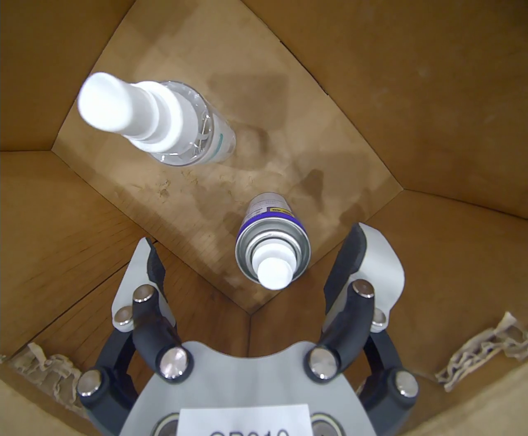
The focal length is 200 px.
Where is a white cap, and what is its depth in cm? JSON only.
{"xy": [274, 261], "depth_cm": 10.7}
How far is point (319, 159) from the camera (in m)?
0.19
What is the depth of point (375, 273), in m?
0.08
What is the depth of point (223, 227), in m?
0.22
